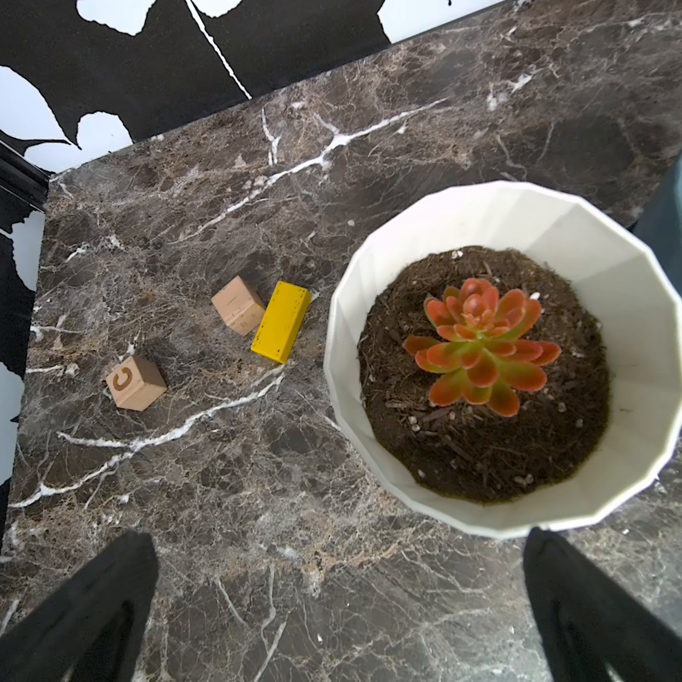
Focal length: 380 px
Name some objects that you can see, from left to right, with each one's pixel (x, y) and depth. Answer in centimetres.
1. wooden cube: [135, 383], 30.9 cm
2. wooden cube: [237, 304], 30.5 cm
3. yellow block: [274, 339], 30.5 cm
4. red green succulent: [483, 357], 17.0 cm

